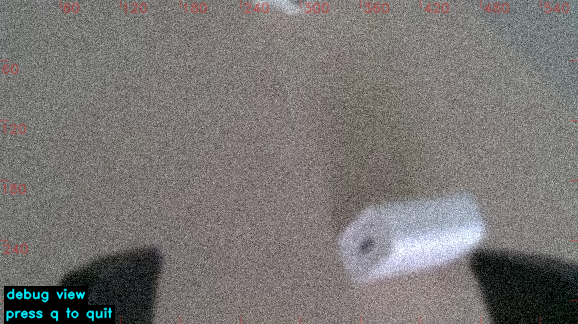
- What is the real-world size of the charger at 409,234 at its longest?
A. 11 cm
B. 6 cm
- B.
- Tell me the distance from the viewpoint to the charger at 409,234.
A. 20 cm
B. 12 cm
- A.
